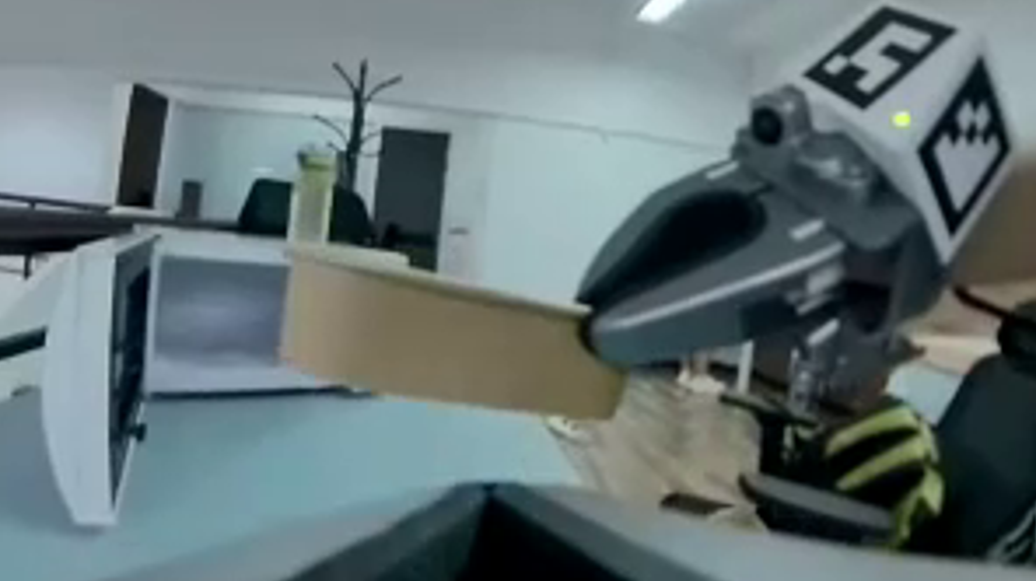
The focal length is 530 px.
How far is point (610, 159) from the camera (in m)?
4.885
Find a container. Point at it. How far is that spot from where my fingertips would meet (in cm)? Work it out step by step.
Where the fingertips would meet: pixel (489, 462), depth ≈ 11.0 cm
Container: pixel (428, 337), depth ≈ 18.7 cm
Forward = object depth − fingertip depth = 18.7 − 11.0 = 7.7 cm
Right of the fingertips ≈ -1.7 cm
Down from the fingertips ≈ -1.1 cm
Total distance = √(forward² + right² + down²) = √(7.7² + (-1.7)² + (-1.1)²) = 8.0 cm
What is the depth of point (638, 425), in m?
3.291
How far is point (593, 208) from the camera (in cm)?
488.9
